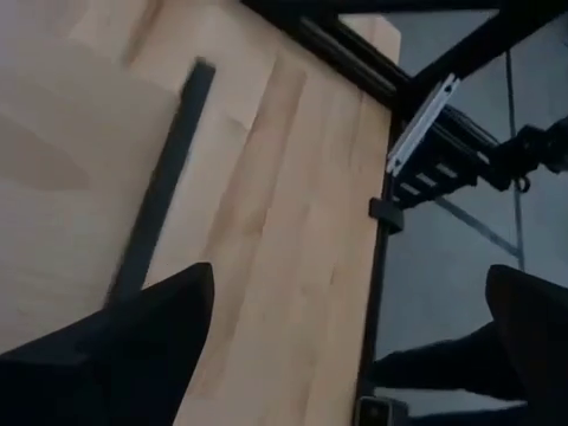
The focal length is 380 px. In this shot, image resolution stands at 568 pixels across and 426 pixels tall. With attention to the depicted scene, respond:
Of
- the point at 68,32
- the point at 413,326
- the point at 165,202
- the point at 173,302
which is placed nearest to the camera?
the point at 173,302

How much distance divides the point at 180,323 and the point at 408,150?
0.514 metres

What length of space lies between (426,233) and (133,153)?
1.592 metres

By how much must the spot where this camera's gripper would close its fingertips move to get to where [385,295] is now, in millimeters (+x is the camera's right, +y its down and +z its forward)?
(102, 80, 346)

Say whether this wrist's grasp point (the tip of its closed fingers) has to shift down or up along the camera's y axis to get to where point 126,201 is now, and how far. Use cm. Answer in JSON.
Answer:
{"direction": "up", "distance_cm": 2.6}

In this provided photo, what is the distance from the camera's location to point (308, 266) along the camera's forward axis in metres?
0.413

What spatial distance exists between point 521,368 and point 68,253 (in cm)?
17.6

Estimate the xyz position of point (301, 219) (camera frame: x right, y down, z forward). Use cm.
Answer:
(2.0, 0.7, 42.6)

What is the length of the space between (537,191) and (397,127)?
2265 millimetres

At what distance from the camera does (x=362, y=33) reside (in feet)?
1.960

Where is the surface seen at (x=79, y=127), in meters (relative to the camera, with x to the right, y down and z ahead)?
(-0.098, -0.042, 0.196)

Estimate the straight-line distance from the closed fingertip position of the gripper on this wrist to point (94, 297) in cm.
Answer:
12.5

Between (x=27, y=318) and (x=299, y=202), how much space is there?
302 millimetres

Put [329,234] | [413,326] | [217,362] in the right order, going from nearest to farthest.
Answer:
[217,362], [329,234], [413,326]

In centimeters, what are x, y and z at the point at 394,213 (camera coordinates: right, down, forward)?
(15.0, 0.1, 50.5)

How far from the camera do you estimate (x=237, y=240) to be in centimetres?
38.0

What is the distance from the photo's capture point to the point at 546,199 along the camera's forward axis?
2.345 m

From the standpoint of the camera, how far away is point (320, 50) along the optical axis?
1.722 ft

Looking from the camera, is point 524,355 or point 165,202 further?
point 165,202

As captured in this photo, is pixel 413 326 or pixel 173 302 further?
pixel 413 326

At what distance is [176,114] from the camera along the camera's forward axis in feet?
0.605

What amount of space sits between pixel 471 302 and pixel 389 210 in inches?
55.40

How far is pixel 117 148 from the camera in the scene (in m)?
0.202

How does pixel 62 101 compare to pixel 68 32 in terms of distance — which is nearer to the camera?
pixel 62 101

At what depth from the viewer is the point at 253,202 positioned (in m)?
0.402

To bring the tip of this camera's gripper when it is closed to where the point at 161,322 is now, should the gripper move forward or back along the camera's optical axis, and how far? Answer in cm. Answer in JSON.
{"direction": "back", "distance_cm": 2.9}

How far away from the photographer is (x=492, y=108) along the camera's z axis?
229.0 cm
